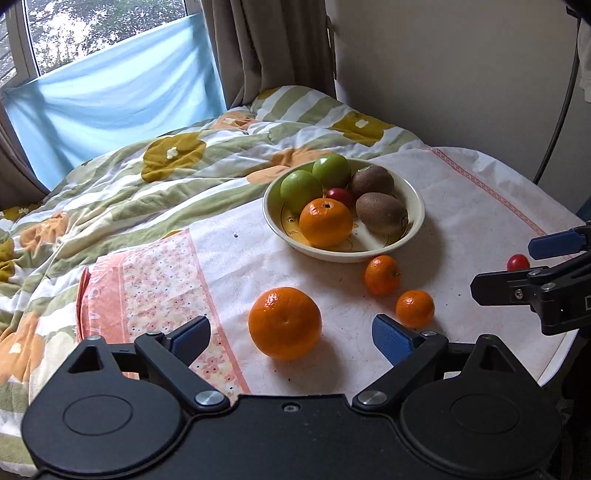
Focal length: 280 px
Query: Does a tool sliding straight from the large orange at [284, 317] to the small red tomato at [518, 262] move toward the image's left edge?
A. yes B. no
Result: B. no
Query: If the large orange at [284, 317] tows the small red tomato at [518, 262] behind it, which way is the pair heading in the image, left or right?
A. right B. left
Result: B. left
